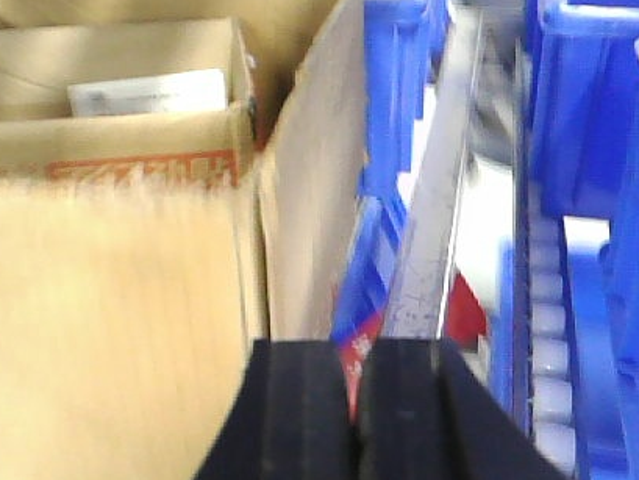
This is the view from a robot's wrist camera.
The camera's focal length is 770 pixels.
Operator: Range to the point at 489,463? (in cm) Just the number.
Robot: 8.4
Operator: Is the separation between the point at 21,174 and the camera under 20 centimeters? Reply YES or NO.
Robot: NO
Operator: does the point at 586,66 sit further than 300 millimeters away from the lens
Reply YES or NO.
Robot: YES
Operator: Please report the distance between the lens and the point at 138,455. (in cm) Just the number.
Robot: 31.9
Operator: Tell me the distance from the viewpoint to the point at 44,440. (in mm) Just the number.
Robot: 324
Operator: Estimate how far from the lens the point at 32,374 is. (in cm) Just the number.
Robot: 30.5
